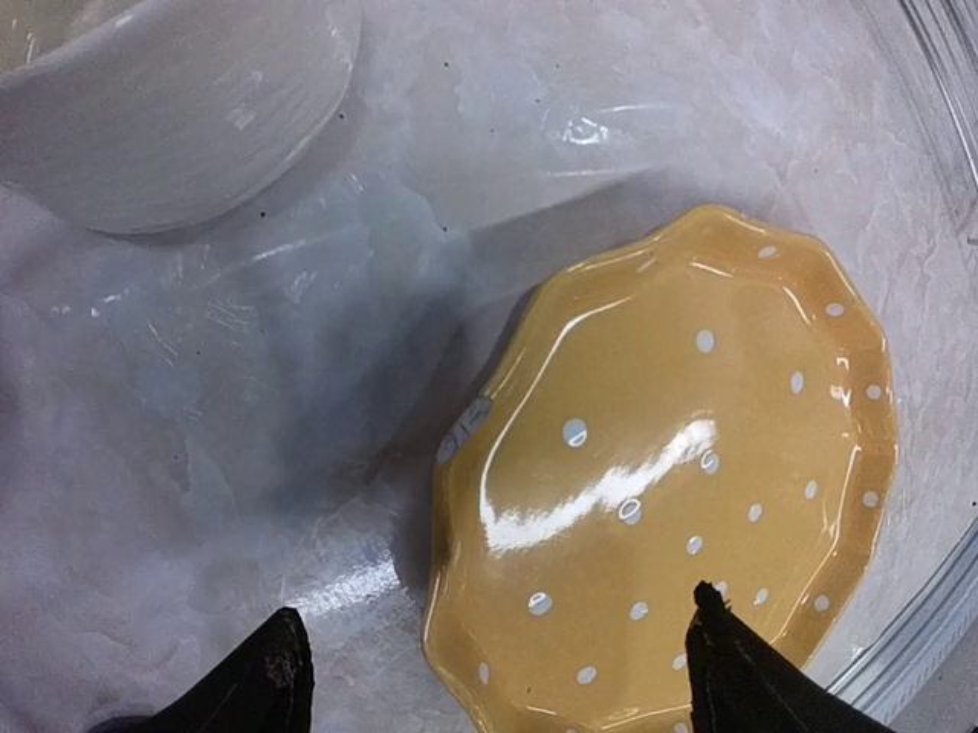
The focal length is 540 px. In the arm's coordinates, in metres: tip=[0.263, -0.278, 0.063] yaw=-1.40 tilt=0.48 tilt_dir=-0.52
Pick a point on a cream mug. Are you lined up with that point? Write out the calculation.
Cream mug: at (150, 113)
Going straight down, the gripper lands at: (451, 561)
Error right in the picture ≈ -0.073 m
Error up in the picture ≈ 0.116 m
Picture right, in the arm's axes = (cos(yaw), sin(yaw)) = (cos(-1.40), sin(-1.40)) = (0.170, -0.985)
Picture up, in the arm's axes = (-sin(yaw), cos(yaw)) = (0.985, 0.170)
Move = error right · picture right + error up · picture up = -0.073 · (0.170, -0.985) + 0.116 · (0.985, 0.170) = (0.102, 0.092) m
New position = tip + move = (0.263, -0.278) + (0.102, 0.092) = (0.365, -0.186) m
Distance to move = √(0.102² + 0.092²) = 0.137 m
Lined up (within 0.02 m)? 0.137 ≥ 0.02, so no
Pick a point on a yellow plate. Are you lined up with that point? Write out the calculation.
Yellow plate: at (680, 423)
Going straight down, the gripper lands at: (451, 561)
Error right in the picture ≈ 0.073 m
Error up in the picture ≈ 0.026 m
Picture right, in the arm's axes = (cos(yaw), sin(yaw)) = (cos(-1.40), sin(-1.40)) = (0.170, -0.985)
Picture up, in the arm's axes = (-sin(yaw), cos(yaw)) = (0.985, 0.170)
Move = error right · picture right + error up · picture up = 0.073 · (0.170, -0.985) + 0.026 · (0.985, 0.170) = (0.038, -0.067) m
New position = tip + move = (0.263, -0.278) + (0.038, -0.067) = (0.301, -0.345) m
Distance to move = √(0.038² + (-0.067)²) = 0.077 m
Lined up (within 0.02 m)? 0.077 ≥ 0.02, so no
